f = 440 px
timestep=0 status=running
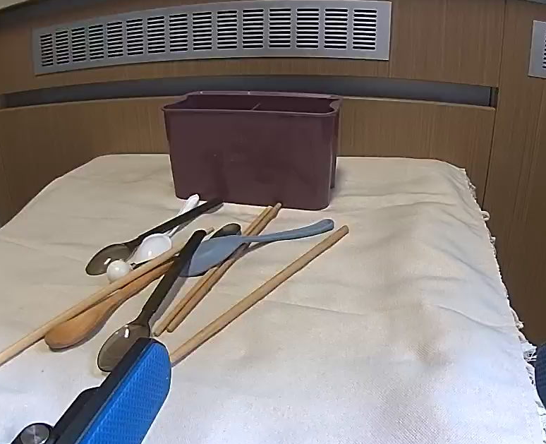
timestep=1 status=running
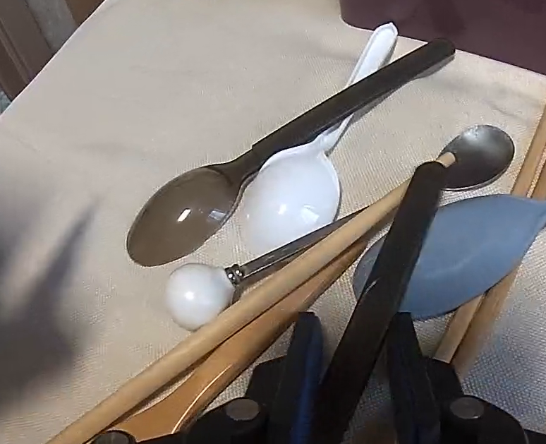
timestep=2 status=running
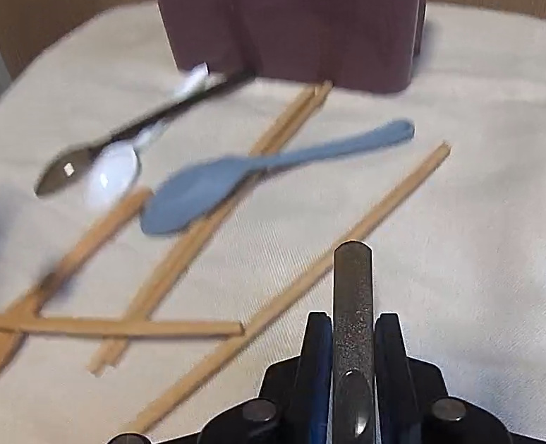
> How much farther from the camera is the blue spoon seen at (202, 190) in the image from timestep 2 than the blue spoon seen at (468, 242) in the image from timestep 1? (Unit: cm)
9.2 centimetres
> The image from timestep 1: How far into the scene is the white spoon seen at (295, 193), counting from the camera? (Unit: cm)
Approx. 14.9 centimetres
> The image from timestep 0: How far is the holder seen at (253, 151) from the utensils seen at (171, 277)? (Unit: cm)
Approx. 16.5 centimetres
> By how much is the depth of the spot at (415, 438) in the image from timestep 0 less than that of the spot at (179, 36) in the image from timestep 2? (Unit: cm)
9.3 centimetres
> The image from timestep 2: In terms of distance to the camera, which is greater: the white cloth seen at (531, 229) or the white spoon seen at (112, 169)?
The white spoon
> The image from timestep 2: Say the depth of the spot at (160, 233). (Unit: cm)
Approx. 21.3 centimetres
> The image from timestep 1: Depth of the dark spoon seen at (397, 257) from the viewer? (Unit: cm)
Approx. 12.1 centimetres
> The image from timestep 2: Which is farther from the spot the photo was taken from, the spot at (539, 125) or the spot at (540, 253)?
The spot at (539, 125)
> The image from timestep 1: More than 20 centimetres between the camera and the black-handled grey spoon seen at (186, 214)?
No
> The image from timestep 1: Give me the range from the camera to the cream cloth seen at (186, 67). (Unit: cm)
Approx. 22.4 centimetres
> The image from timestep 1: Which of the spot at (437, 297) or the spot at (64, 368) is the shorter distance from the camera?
The spot at (437, 297)
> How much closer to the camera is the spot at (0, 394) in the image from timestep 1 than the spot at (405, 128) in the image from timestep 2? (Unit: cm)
8.8 centimetres
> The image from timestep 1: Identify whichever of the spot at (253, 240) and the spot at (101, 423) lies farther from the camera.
The spot at (253, 240)
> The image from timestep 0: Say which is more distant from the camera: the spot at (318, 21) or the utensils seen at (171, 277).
The spot at (318, 21)
